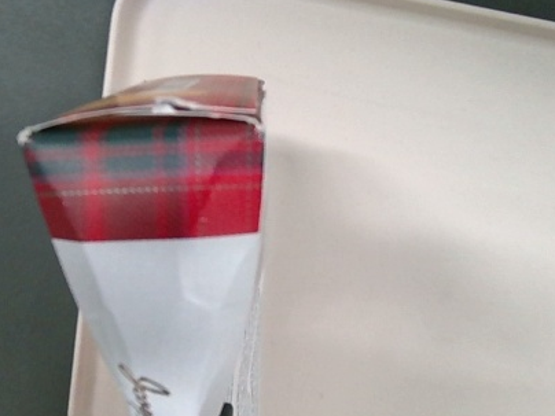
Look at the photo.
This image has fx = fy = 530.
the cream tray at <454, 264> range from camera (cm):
28.2
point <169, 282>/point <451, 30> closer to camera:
point <169, 282>
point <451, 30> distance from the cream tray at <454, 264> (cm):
11.4
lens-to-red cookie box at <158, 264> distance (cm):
8.6
